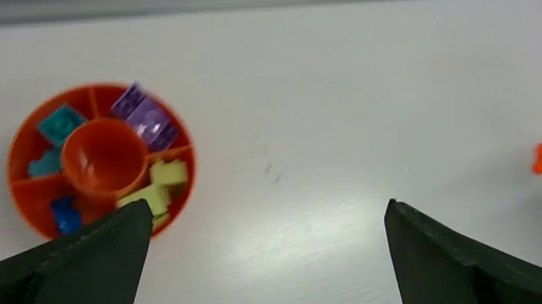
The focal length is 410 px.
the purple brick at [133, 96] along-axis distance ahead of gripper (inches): 7.4
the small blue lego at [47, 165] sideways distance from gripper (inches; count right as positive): -7.9
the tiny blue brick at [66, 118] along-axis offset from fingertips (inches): 7.2
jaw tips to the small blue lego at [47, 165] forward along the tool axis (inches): 5.8
